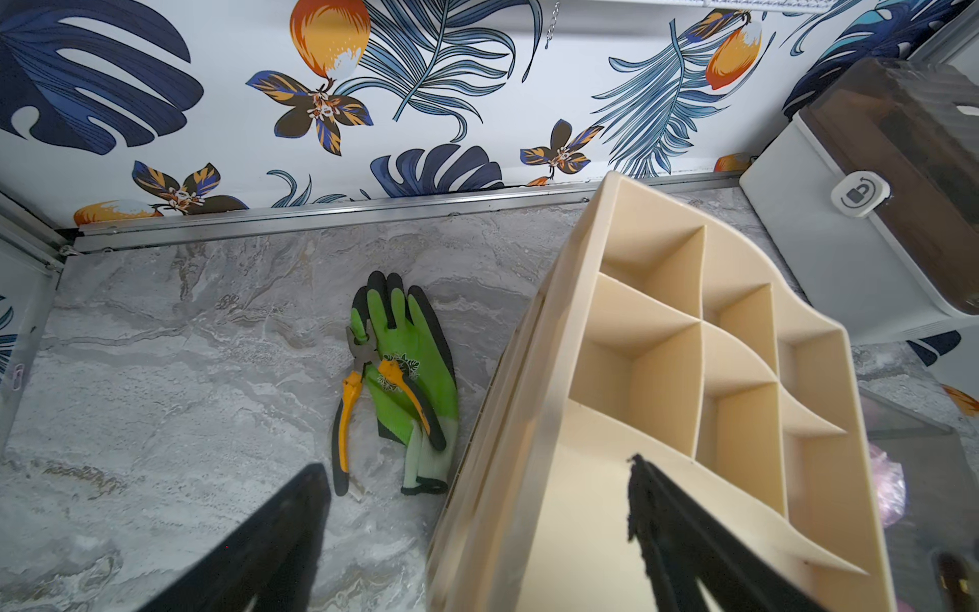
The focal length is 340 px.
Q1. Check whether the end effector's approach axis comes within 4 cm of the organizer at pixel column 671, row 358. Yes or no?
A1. No

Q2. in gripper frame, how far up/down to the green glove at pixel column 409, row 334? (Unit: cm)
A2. Down by 13.4 cm

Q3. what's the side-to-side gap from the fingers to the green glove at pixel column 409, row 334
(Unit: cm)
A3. Left by 8.3 cm

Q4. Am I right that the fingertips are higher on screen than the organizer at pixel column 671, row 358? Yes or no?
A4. No

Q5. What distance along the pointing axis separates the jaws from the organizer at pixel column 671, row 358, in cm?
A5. Approximately 5.8 cm

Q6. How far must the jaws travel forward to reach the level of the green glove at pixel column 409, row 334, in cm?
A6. Approximately 26.8 cm

